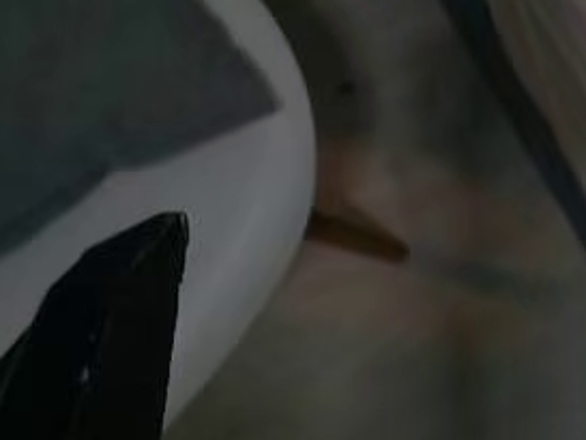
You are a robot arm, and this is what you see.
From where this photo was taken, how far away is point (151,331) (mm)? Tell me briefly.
The distance from the camera to point (151,331) is 98 millimetres.
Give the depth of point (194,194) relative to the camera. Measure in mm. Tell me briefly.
In this image, the depth of point (194,194) is roughly 467 millimetres.
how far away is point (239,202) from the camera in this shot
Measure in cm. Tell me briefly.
From the lens, point (239,202) is about 46.3 centimetres away.
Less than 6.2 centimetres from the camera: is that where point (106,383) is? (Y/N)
N
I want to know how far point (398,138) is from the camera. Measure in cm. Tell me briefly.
The z-distance from the camera to point (398,138) is 90.8 centimetres.
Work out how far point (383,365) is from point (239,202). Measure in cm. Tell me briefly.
distance from point (383,365) to point (239,202) is roughly 45.4 centimetres
